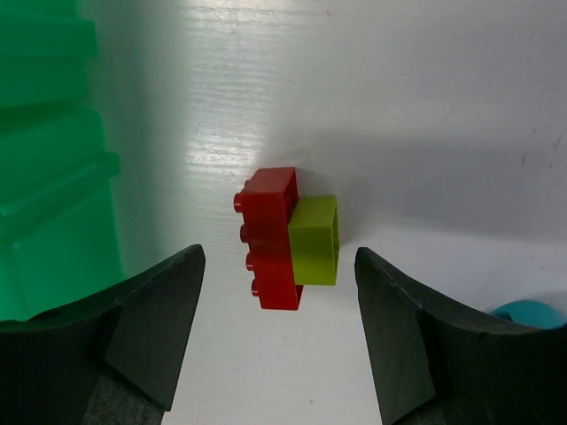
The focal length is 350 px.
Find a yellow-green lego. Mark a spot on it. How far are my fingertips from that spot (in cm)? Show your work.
Where the fingertips would meet: at (278, 253), depth ~ 14.9 cm
Yellow-green lego: at (314, 223), depth ~ 15.0 cm
Ahead = object depth - fingertip depth = 15.0 - 14.9 = 0.1 cm
Right of the fingertips ~ 1.5 cm
Down from the fingertips ~ -1.3 cm
Distance = sqrt(ahead**2 + right**2 + down**2) = sqrt(0.1**2 + 1.5**2 + (-1.3)**2) = 2.0 cm
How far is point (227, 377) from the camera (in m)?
0.25
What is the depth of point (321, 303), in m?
0.21
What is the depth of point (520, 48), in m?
0.13
